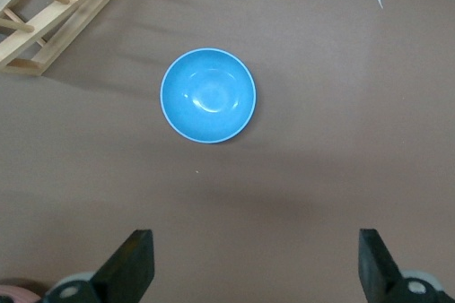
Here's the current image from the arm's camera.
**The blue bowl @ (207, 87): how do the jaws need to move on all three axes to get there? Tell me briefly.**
9.8 cm left, 5.7 cm up and 36.8 cm forward.

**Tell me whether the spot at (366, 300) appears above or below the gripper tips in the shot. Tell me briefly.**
In the shot, the spot at (366, 300) is below the gripper tips.

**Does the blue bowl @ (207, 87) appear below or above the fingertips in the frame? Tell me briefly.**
In the frame, the blue bowl @ (207, 87) is above the fingertips.

